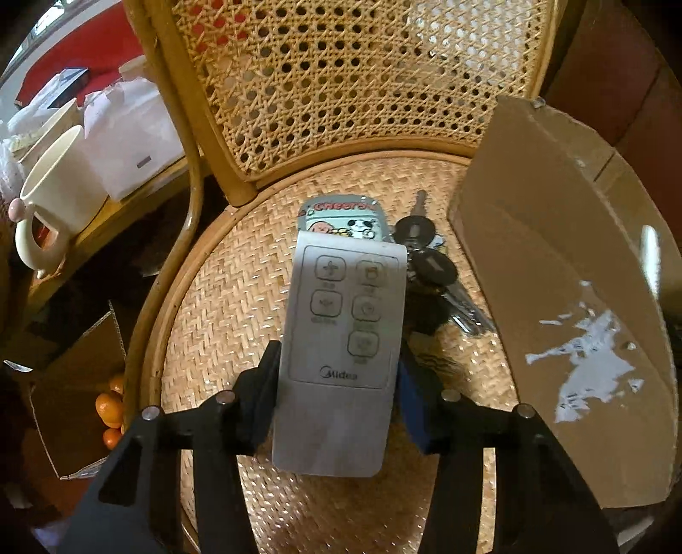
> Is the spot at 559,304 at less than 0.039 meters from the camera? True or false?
False.
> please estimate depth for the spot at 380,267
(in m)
Roughly 0.109 meters.
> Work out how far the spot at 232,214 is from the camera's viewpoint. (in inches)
Roughly 7.5 inches.
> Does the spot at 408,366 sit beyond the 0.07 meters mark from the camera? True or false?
True.
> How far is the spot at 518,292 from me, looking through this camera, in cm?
Roughly 12.3 centimeters.
